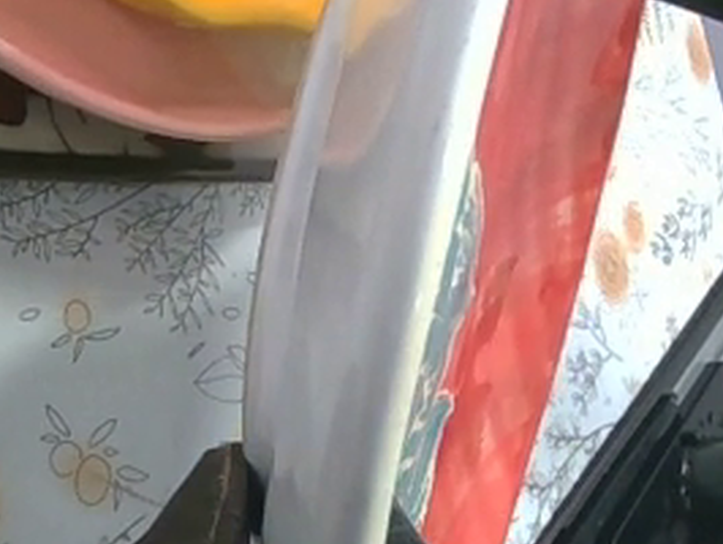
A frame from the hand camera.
> Point (74, 254) or point (292, 474), farther from camera? Return JSON.
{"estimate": "point (74, 254)"}
> Give me the range from the camera to point (289, 493). (in mm) Return JSON.
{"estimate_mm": 106}
> Next, the distance between point (289, 493) and point (463, 439). (in mm) Return JSON.
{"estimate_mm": 147}
> Distance from camera to point (167, 292): does it exceed 130 millimeters? Return JSON.
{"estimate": true}
> Distance of point (463, 439) from the lens? (in mm) Return JSON.
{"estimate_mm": 248}
> If I drew a straight line from point (167, 292) to point (104, 542), how long would it be? (in mm) Return JSON.
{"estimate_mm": 72}
> how far is it point (292, 474) to point (479, 379)
(in mm) Return JSON.
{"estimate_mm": 152}
> How far does point (479, 379) lie from the point of view of this shot? (in mm) Return JSON.
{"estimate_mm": 255}
